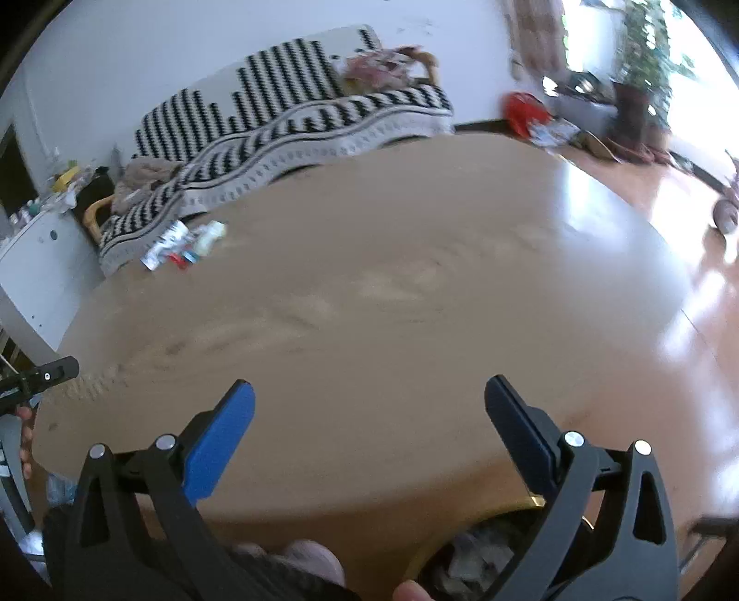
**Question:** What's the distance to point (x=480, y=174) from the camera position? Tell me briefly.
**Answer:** The camera sees point (x=480, y=174) at a depth of 34 cm.

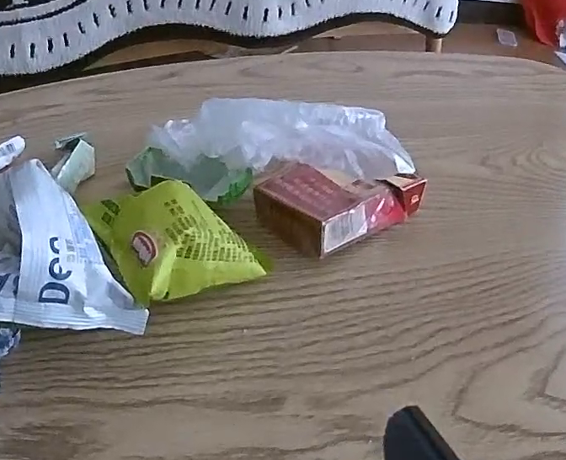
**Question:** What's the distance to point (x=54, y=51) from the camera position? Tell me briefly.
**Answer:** The camera sees point (x=54, y=51) at a depth of 82 cm.

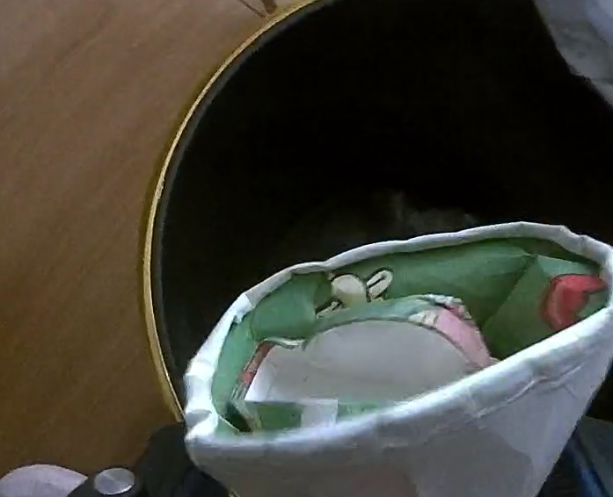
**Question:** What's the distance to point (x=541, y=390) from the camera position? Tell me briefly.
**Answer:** The camera sees point (x=541, y=390) at a depth of 7 cm.

